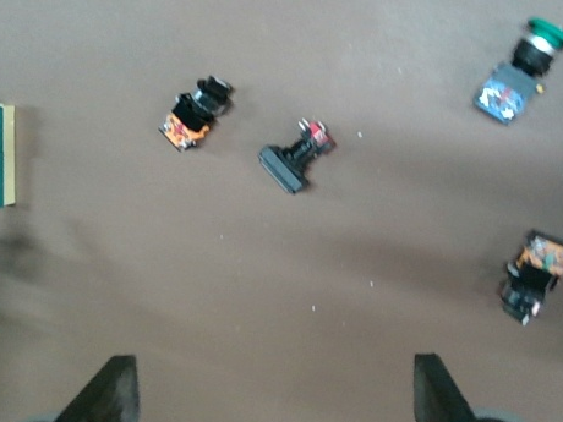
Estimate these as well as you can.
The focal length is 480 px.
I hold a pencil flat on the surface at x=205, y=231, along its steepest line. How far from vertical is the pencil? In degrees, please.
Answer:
90
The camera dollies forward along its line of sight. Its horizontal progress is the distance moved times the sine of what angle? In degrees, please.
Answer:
24
